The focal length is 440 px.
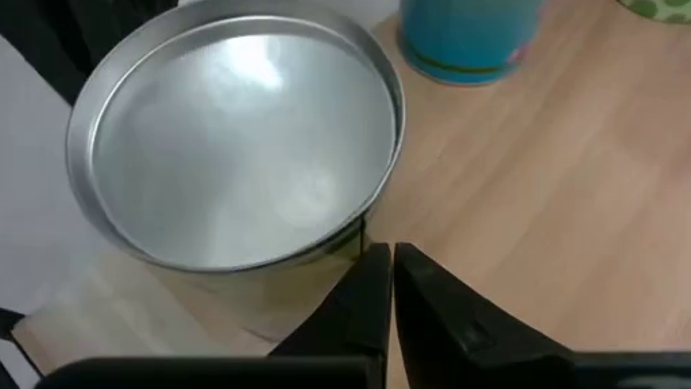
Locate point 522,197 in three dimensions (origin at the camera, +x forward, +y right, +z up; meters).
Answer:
(0.182, 0.075, -0.001)

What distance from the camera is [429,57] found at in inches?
8.08

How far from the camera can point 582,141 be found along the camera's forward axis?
19.3 cm

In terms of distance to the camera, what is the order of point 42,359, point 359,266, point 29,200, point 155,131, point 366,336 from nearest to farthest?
1. point 366,336
2. point 359,266
3. point 155,131
4. point 42,359
5. point 29,200

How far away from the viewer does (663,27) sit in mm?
222

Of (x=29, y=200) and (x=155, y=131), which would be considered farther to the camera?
(x=29, y=200)

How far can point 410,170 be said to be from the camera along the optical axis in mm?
191

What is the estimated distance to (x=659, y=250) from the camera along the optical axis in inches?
6.67

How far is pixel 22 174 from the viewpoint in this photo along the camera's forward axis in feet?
1.23

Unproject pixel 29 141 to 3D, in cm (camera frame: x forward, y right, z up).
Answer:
(39.1, -28.0, 4.7)

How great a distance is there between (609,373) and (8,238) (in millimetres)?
427

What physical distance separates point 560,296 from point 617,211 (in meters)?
0.05

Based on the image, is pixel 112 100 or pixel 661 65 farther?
pixel 661 65

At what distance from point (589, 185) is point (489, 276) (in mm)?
62

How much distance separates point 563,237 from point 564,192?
2.0 centimetres

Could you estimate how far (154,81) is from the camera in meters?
0.13

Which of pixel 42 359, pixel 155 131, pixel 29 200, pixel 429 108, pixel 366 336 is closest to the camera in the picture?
pixel 366 336

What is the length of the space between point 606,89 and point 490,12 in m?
0.08

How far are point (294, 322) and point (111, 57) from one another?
0.11 m

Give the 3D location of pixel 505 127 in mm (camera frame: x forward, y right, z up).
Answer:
(199, 73, 31)

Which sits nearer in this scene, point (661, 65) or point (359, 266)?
point (359, 266)

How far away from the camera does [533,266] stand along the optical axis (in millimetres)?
169

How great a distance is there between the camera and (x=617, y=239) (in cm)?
17.2
